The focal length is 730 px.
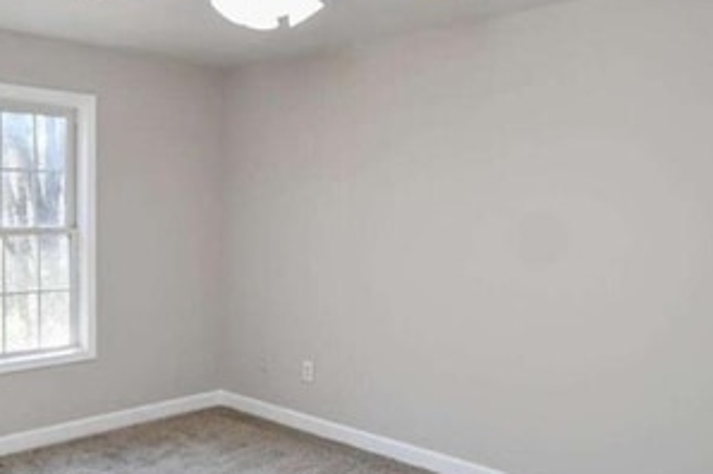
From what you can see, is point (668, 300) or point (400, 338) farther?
point (400, 338)

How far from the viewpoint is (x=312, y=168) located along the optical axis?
453cm

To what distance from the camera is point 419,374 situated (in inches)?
162

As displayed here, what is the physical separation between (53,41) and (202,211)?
1494 mm

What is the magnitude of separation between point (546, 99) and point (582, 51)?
26 centimetres

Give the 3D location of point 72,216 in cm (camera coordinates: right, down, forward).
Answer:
(-173, -12, 427)

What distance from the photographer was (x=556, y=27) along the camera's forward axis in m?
3.54

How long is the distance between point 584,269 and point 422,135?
1.09 m

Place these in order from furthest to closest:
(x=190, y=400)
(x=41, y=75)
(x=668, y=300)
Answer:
(x=190, y=400)
(x=41, y=75)
(x=668, y=300)

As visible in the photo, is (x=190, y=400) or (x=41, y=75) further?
(x=190, y=400)

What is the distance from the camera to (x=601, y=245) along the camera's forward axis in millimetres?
3483

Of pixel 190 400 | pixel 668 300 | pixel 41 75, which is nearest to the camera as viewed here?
pixel 668 300

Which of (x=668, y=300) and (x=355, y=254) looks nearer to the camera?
(x=668, y=300)

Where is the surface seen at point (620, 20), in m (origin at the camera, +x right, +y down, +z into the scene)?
(1.14, -0.95, 3.37)

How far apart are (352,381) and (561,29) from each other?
7.32ft

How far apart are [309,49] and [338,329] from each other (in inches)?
66.8

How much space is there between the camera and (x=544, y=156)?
11.9ft

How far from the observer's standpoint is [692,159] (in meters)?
3.23

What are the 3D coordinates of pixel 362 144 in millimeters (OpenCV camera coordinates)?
(17, -537, 4279)

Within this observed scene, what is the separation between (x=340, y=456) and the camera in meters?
4.17

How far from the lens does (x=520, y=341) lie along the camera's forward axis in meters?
3.74

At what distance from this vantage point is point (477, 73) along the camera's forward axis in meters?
3.80

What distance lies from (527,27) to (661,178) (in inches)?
37.1
